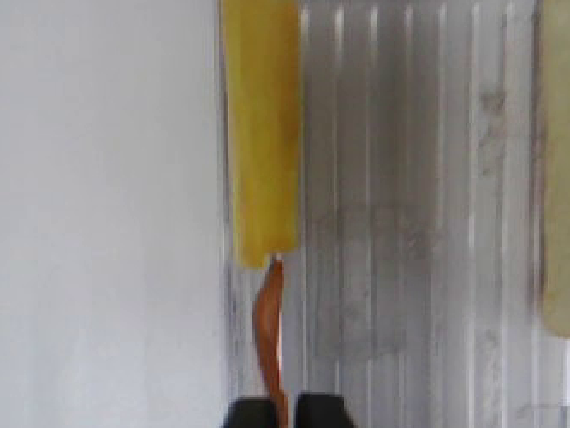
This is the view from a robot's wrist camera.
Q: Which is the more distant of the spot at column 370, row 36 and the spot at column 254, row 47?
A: spot at column 370, row 36
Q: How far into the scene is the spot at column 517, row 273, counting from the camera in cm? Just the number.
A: 28.7
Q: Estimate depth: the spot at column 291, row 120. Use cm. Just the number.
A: 26.9
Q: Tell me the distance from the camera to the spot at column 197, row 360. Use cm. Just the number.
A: 28.3
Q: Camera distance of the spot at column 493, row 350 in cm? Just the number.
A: 28.8
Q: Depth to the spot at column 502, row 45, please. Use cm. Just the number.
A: 28.4
